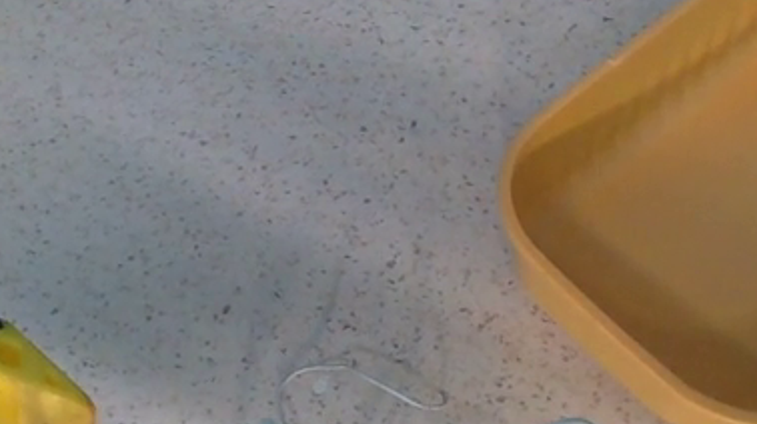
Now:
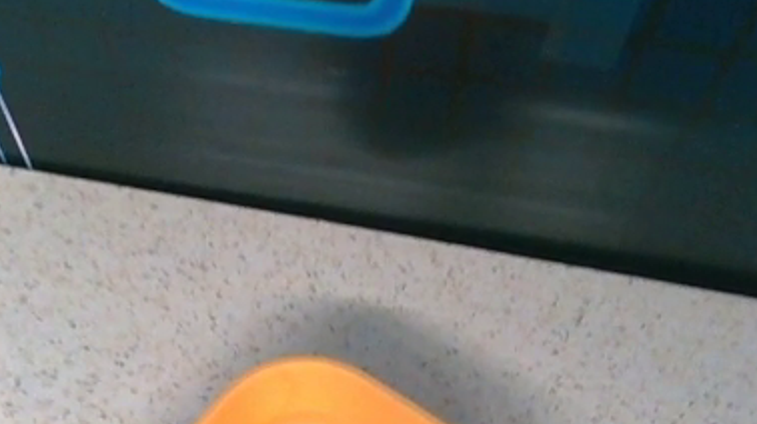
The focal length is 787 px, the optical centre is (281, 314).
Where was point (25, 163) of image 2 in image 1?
out of view
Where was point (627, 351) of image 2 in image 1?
out of view
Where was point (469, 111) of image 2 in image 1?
out of view
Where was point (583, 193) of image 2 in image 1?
out of view
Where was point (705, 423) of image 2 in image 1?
out of view
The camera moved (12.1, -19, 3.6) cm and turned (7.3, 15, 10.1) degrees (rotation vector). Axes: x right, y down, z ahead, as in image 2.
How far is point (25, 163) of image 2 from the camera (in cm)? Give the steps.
Match in image 1: out of view, so can't triangulate
Depth ≈ 52.6 cm
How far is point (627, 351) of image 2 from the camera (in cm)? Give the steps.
Match in image 1: out of view, so can't triangulate
Depth ≈ 44.4 cm
